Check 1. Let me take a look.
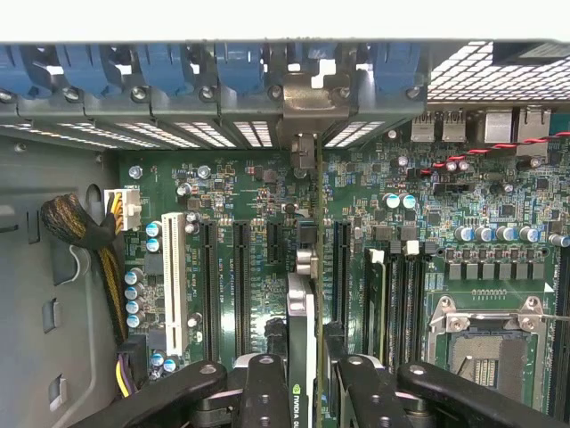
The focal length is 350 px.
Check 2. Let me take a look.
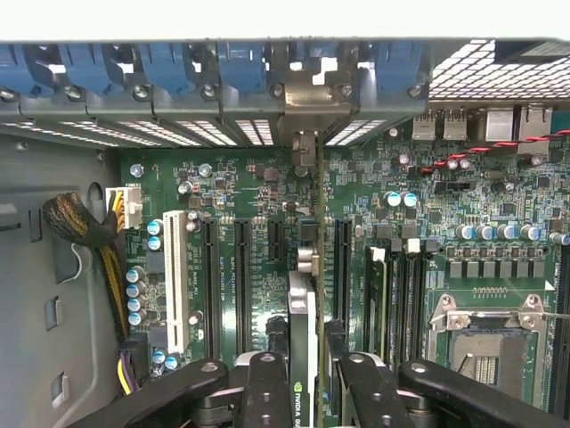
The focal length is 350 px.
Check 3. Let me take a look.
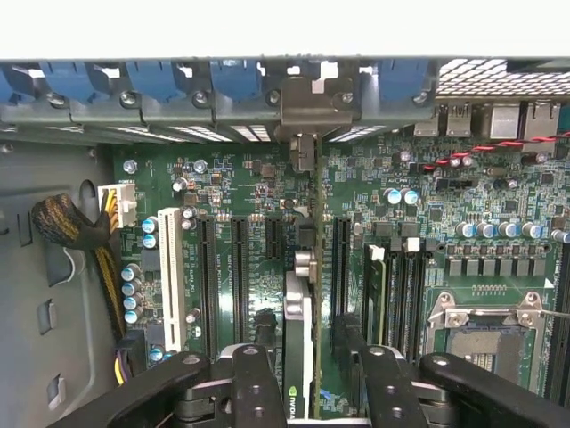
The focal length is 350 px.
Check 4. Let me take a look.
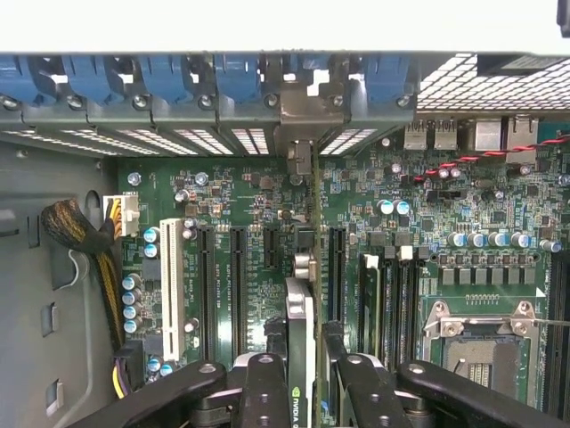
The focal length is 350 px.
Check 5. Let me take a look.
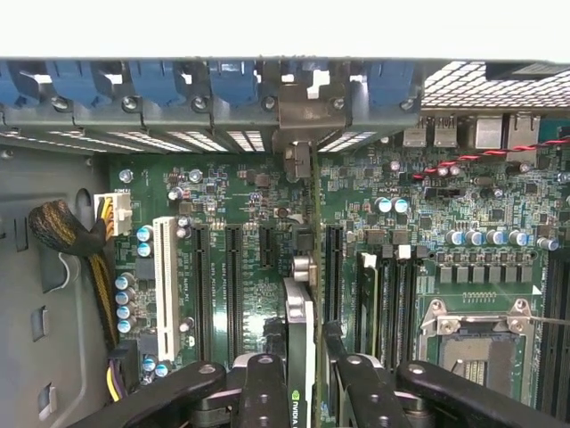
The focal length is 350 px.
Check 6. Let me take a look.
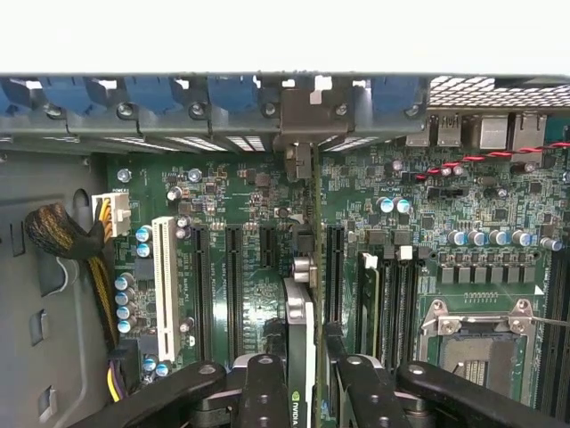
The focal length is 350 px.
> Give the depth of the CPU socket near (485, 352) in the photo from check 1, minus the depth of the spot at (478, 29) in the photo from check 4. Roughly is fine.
16 cm
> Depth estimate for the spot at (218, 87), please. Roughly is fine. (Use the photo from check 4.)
10 cm
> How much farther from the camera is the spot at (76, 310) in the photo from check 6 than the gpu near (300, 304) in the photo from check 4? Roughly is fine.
5 cm
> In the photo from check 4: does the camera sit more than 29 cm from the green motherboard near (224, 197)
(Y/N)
N
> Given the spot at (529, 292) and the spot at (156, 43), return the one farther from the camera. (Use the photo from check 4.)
the spot at (529, 292)
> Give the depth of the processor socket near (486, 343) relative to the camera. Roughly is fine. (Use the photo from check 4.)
22 cm
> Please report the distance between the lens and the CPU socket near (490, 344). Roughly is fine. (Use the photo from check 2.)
22 cm
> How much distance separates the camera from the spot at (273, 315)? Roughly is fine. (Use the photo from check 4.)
22 cm
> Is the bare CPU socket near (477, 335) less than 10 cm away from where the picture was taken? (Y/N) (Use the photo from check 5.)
N
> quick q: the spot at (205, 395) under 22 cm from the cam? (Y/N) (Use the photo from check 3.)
Y
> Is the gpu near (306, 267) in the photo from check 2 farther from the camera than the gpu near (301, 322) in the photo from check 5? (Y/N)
Y
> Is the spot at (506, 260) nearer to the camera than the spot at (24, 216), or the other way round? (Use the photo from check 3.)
the spot at (24, 216)
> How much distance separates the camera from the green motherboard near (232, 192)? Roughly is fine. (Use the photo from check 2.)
22 cm
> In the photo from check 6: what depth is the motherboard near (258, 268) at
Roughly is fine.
22 cm
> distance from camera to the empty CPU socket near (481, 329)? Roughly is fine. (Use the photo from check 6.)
22 cm
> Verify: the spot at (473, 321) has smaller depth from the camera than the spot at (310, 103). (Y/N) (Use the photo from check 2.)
N
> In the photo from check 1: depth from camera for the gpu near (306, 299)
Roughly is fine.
15 cm
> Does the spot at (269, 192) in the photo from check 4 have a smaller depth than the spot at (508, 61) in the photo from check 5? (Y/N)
N
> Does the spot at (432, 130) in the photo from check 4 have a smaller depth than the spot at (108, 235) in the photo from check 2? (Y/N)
N
